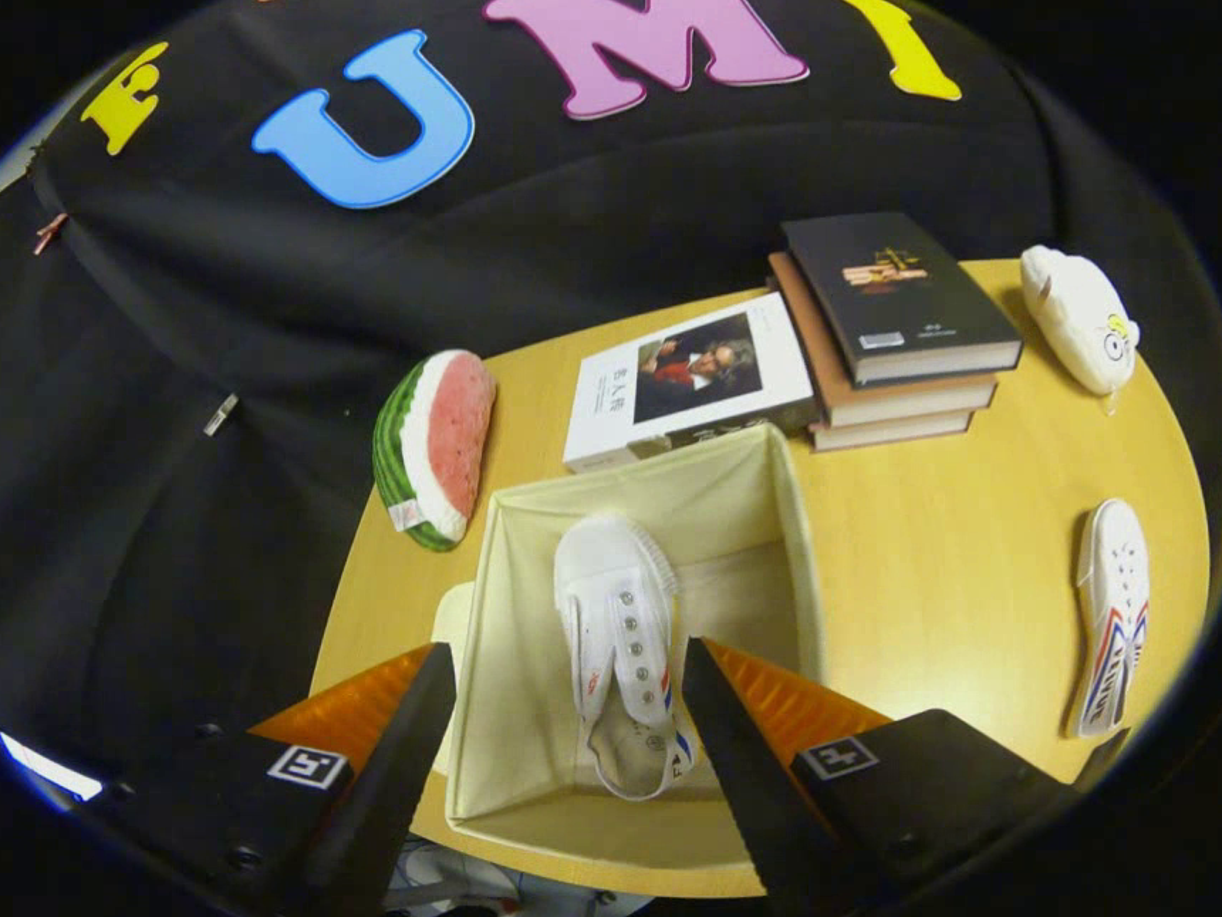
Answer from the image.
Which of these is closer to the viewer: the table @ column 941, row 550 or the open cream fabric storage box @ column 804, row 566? The open cream fabric storage box
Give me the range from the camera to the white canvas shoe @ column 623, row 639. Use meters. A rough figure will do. 0.29 meters
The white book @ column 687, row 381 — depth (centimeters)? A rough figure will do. 46 centimeters
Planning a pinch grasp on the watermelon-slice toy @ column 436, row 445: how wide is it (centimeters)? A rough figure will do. 14 centimeters
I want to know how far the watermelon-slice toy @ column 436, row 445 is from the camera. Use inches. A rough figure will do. 21 inches
